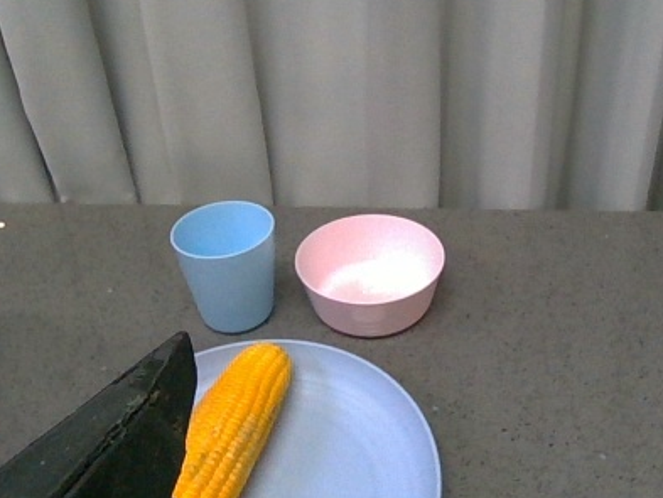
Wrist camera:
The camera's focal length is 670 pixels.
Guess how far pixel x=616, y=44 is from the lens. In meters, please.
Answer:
Around 0.584 meters.
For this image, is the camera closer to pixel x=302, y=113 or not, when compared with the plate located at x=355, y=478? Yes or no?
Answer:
No
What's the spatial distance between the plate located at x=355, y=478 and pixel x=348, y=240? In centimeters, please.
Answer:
That's roughly 22.5 centimeters.
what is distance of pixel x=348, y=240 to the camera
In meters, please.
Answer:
Maybe 0.590 meters.
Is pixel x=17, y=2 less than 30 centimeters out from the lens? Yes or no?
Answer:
No
